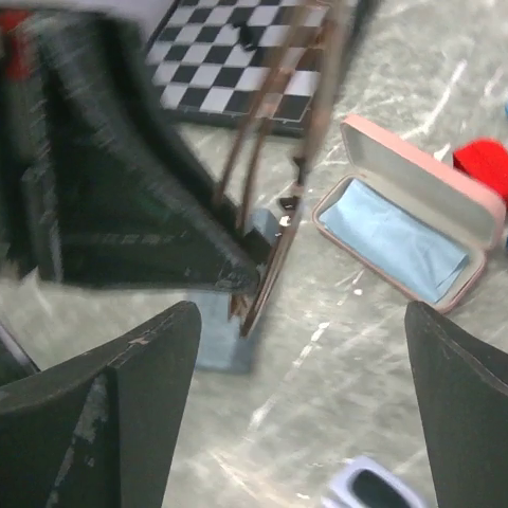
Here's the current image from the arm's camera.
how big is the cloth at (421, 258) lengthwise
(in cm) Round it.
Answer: 14
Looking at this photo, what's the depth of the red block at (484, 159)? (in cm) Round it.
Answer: 41
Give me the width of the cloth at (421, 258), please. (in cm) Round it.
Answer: 6
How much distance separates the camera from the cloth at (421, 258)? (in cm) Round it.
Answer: 41
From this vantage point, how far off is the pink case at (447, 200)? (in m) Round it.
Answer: 0.37
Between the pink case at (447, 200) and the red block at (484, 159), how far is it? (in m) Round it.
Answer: 0.07
